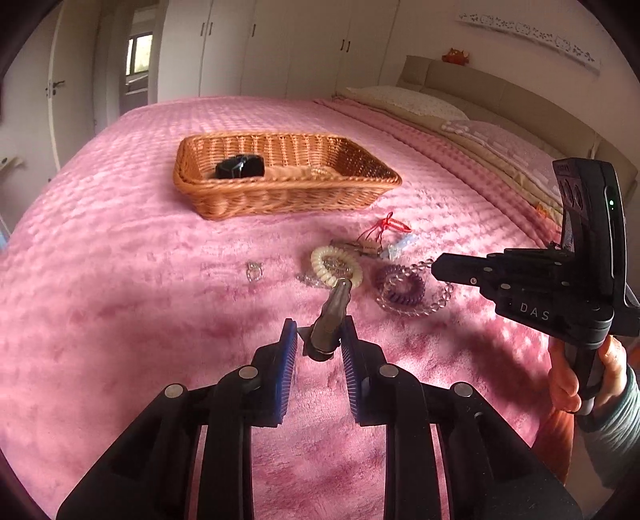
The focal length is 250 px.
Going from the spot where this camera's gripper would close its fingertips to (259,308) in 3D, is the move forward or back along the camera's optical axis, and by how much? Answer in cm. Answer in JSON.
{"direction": "forward", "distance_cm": 6.1}

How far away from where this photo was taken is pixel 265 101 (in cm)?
103.5

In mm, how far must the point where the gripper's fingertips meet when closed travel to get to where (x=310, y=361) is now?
50

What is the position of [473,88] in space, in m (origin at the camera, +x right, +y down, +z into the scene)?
(1.013, -1.170, 1.073)

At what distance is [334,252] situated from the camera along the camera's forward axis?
0.25m

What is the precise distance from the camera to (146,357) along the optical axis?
135 millimetres

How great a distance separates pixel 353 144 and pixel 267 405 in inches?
16.46

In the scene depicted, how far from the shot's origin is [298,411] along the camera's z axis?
0.14 meters

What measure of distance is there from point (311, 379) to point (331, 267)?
0.11 meters

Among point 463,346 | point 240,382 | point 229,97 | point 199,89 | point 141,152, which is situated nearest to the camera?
point 240,382

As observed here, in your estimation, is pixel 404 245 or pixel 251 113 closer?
pixel 404 245

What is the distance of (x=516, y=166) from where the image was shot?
25.05 inches

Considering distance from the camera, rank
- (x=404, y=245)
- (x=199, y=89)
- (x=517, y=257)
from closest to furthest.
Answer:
1. (x=517, y=257)
2. (x=404, y=245)
3. (x=199, y=89)

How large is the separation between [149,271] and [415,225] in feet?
1.14

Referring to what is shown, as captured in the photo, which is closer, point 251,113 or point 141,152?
point 141,152

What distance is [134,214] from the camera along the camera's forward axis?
9.48 inches

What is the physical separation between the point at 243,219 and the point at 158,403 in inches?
9.53

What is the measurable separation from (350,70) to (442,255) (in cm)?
250.3

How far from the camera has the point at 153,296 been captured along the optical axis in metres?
0.17

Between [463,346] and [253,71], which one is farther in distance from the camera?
[253,71]

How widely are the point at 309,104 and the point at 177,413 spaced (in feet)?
4.69

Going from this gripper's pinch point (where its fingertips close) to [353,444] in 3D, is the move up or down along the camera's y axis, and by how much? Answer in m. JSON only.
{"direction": "down", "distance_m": 0.081}

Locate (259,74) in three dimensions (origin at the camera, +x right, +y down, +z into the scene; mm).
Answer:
(-515, -1604, 1573)

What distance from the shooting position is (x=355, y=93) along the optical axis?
129.8 cm

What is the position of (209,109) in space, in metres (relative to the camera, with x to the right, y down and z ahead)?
(-0.429, -0.602, 0.745)

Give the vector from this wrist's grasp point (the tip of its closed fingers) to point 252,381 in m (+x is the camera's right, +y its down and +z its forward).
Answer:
(-0.023, 0.005, -0.056)

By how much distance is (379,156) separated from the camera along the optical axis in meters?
0.59
